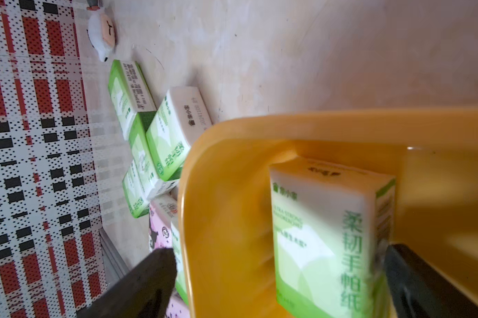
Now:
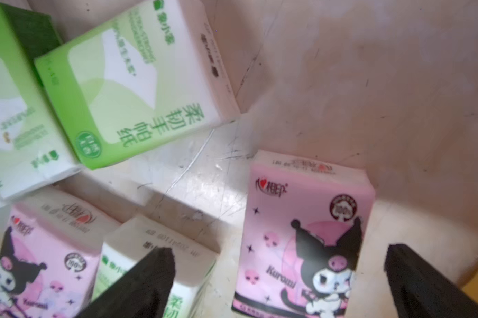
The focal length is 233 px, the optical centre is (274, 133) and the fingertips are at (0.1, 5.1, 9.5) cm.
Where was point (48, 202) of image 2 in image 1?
[162, 201]
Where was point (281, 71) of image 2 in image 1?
[230, 112]
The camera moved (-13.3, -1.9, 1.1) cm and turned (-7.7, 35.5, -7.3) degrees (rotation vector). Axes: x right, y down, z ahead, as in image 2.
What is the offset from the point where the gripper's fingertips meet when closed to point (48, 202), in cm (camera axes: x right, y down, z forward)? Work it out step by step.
Same point in image 1: (162, 201)
Lens distortion: small
With the camera's turn undone = (162, 201) rotated by (7.7, -35.5, 7.3) degrees = (-151, 169)
Parallax in x = -151 - 48 = -199 px
Pixels from centre = -151 - 274 = -425 px
Depth = (focal length * move right - pixels from centre * move ahead) / parallax = (233 * (-13.3) - (-425) * 1.1) / (-199) = (-3098.9 - (-467.5)) / (-199) = -2631.4 / (-199) = 13.2 cm
Right of the camera ~ -12.9 cm
Down from the camera ~ 3.7 cm
Offset = (right, down, depth) - fingertips = (-12.9, 3.7, 13.2) - (0.1, 5.1, 9.5) = (-13.0, -1.4, 3.7) cm
Between the fingers? no
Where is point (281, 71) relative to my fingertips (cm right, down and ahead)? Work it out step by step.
Same point in image 1: (230, 112)
Lens distortion: small
With the camera's turn undone = (230, 112) rotated by (7.7, -35.5, 7.3) degrees = (34, 43)
Parallax in x = 34 - 281 = -247 px
Pixels from centre = 34 - 274 = -240 px
Depth = (focal length * move right - pixels from centre * move ahead) / parallax = (233 * (-13.3) - (-240) * 1.1) / (-247) = (-3098.9 - (-264)) / (-247) = -2834.9 / (-247) = 11.5 cm
Right of the camera ~ 0.4 cm
Down from the camera ~ -2.9 cm
Offset = (right, down, depth) - fingertips = (0.4, -2.9, 11.5) - (0.1, 5.1, 9.5) = (0.3, -8.0, 2.0) cm
Between the fingers? no
